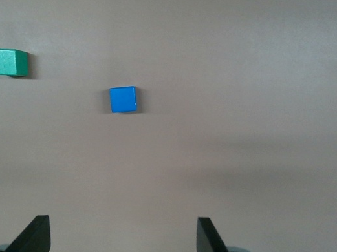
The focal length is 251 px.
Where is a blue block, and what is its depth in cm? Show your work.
Position in the image: (123, 99)
Opposite edges: (122, 86), (125, 113)
Apparent size = sqrt((125 - 122)**2 + (113 - 86)**2) = 27 px
Actual size ~ 5.3 cm
Depth = focal length * actual size / apparent size = 251 * 5.3 / 27 = 49.3 cm
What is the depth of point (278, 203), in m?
0.594
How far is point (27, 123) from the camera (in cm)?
56.3
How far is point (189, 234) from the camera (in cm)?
61.2
